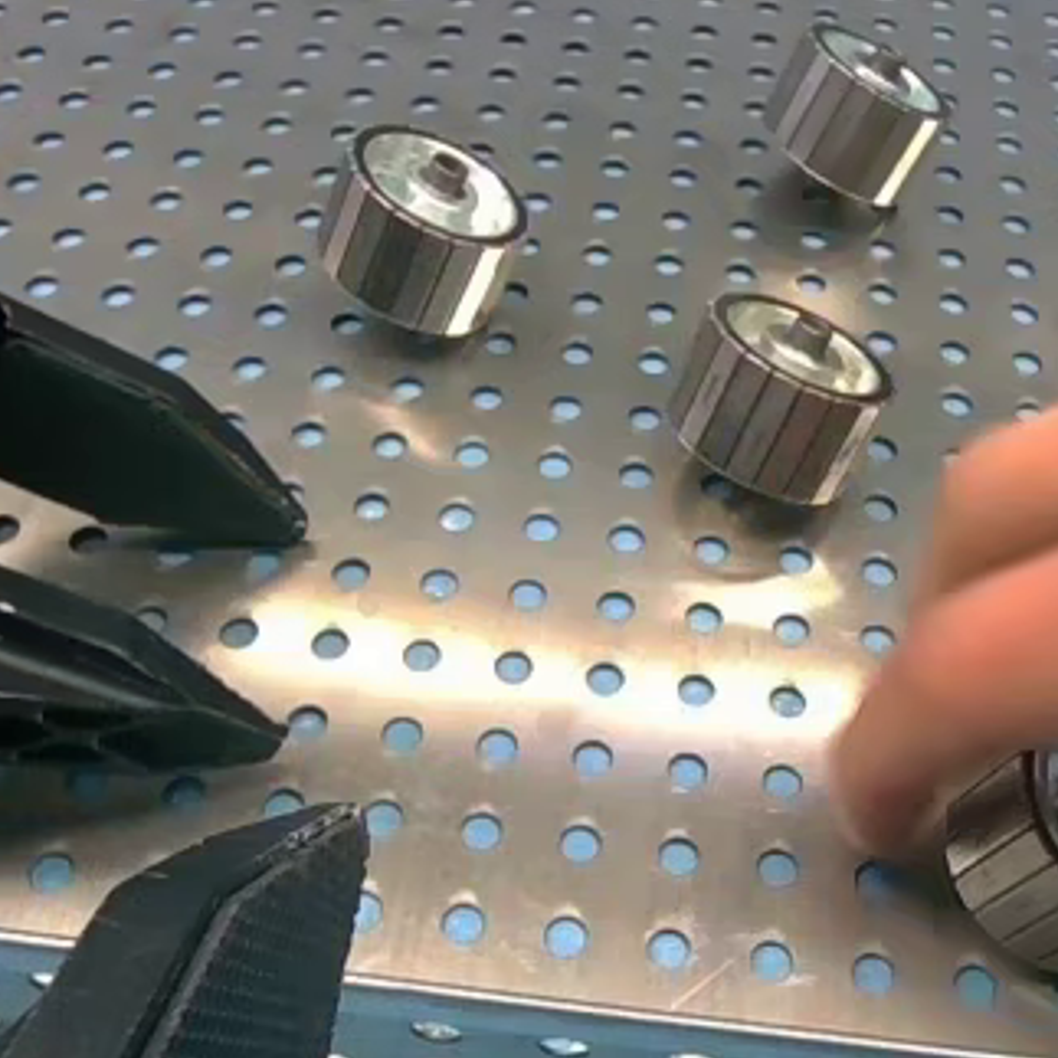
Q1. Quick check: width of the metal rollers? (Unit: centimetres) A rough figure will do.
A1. 3

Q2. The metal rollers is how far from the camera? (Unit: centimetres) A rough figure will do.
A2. 22

